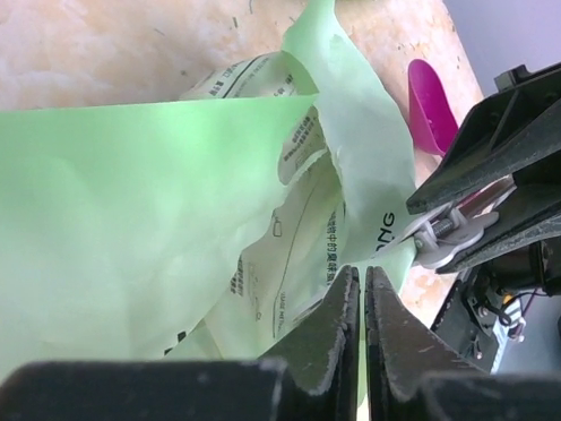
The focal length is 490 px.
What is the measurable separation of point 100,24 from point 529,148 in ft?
0.888

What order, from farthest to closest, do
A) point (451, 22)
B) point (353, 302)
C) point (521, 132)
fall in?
point (451, 22) → point (521, 132) → point (353, 302)

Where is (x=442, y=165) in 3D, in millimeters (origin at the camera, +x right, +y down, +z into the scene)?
(71, -20, 207)

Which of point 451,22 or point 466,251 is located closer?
point 466,251

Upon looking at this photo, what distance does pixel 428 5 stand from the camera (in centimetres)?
67.4

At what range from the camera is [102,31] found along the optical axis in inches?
12.86

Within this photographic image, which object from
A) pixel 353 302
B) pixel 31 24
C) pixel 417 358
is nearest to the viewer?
pixel 417 358

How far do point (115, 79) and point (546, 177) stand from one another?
0.856 feet

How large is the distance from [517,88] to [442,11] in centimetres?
56.6

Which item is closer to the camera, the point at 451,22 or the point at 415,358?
the point at 415,358

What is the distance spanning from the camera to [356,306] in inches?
4.42

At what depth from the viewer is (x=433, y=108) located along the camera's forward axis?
54.3 centimetres

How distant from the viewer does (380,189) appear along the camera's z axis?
8.09 inches

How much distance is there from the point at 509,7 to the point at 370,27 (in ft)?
1.109

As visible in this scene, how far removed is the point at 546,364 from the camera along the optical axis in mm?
683

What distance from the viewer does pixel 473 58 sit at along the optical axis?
80.2cm

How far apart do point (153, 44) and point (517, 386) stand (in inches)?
14.03

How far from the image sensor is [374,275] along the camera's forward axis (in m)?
0.131

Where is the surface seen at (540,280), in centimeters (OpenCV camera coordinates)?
(31.9, 8.6, 55.8)

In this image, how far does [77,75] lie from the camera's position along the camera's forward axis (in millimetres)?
310

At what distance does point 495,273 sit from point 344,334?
57.8 cm

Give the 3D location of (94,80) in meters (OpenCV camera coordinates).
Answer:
(-0.110, -0.078, 0.316)

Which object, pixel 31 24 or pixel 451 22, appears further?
pixel 451 22
